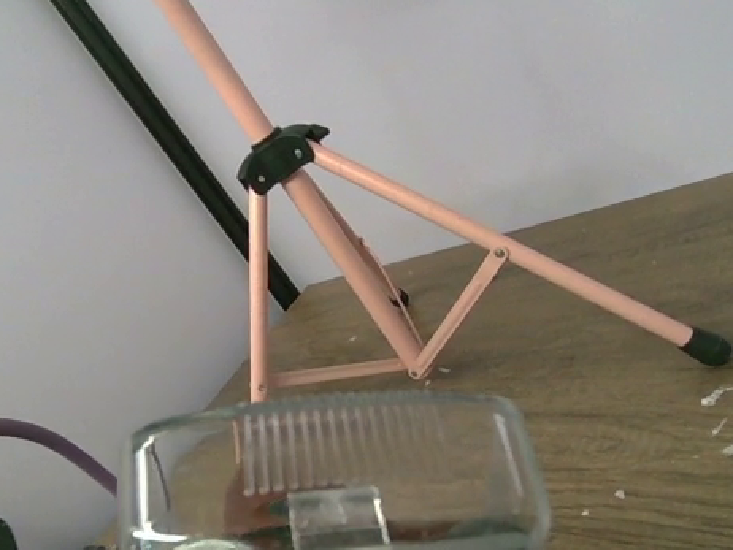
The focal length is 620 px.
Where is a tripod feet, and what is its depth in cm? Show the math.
Location: (705, 346)
Opposite edges: (690, 339), (729, 358)
Size in pixels = √((729 − 690)² + (358 − 339)²) = 43 px
Physical size ≈ 2.6 cm
Depth = focal length × physical size / size in pixels = 620 × 2.6 / 43 = 37.5 cm
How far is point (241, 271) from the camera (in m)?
1.00
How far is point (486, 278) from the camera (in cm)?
42.6
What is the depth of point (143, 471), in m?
0.07
